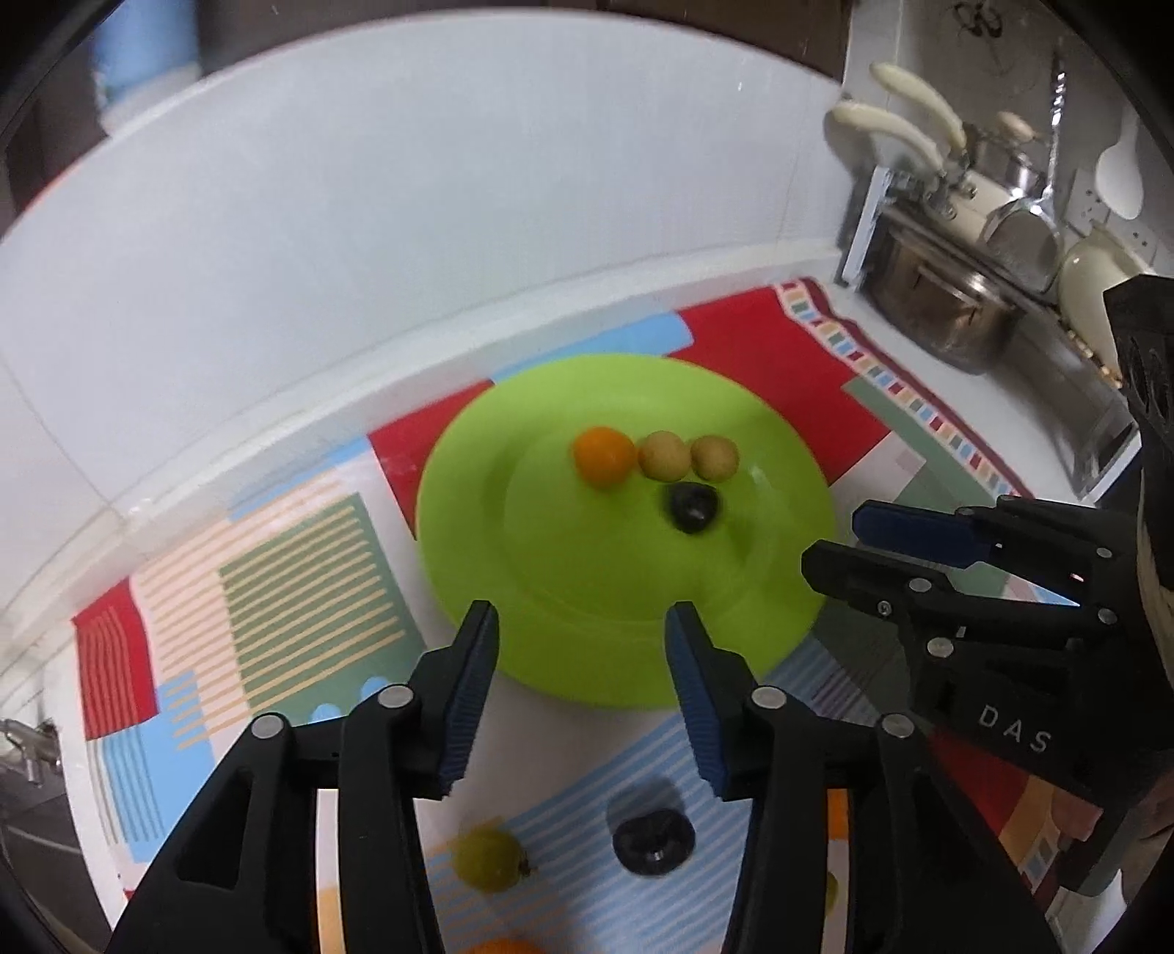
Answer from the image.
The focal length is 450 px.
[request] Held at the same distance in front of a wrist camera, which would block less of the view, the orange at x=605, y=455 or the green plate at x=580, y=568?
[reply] the orange
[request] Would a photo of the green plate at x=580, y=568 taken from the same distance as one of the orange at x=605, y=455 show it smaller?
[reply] no
